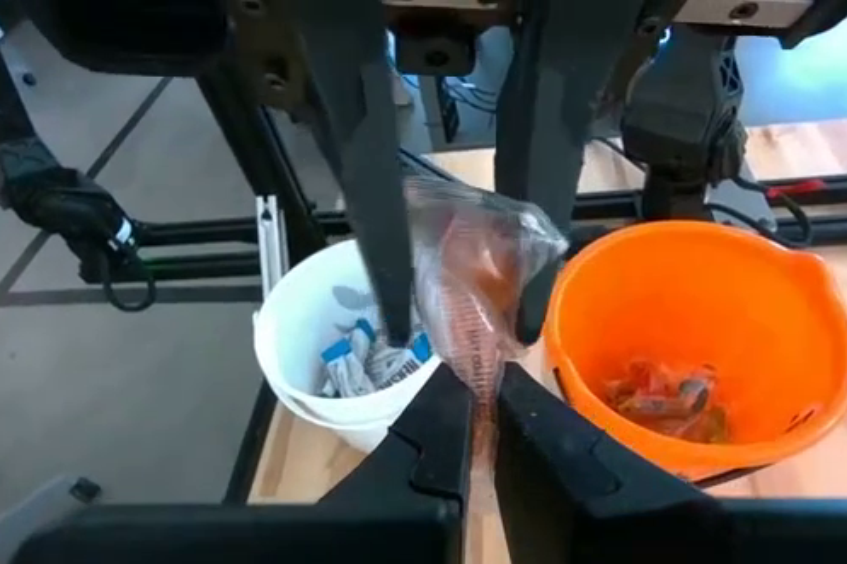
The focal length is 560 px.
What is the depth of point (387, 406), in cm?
35.2
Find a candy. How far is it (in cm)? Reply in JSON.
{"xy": [467, 275], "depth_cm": 9.9}
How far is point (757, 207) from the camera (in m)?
0.506
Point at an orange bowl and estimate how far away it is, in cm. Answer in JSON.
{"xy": [689, 351], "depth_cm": 41.0}
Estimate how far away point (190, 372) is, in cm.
163.7
